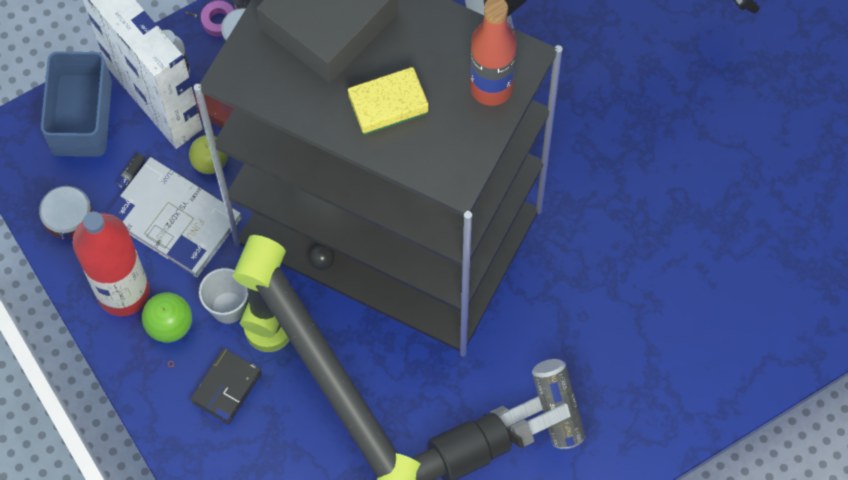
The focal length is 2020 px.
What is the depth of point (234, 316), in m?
3.274
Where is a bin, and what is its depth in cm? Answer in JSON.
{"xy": [76, 103], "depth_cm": 346.0}
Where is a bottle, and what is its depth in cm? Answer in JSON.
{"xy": [493, 56], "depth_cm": 265.9}
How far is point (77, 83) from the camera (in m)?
3.474
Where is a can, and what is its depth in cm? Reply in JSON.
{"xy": [64, 210], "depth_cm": 335.3}
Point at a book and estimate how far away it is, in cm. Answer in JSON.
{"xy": [173, 216], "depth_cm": 336.2}
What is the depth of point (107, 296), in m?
3.235
